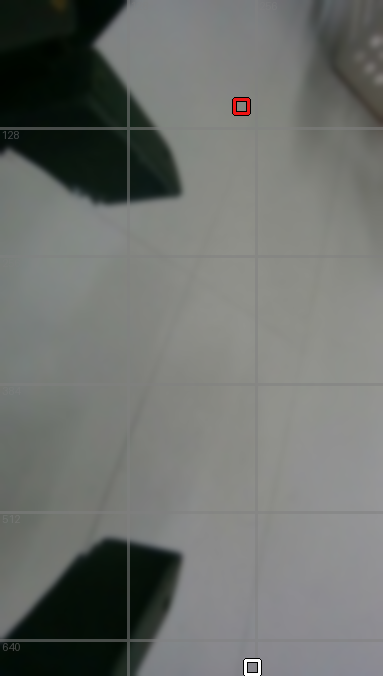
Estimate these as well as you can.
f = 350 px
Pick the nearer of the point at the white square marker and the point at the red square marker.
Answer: the point at the white square marker
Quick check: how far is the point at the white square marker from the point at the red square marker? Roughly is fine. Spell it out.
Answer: three hundred forty-five millimetres
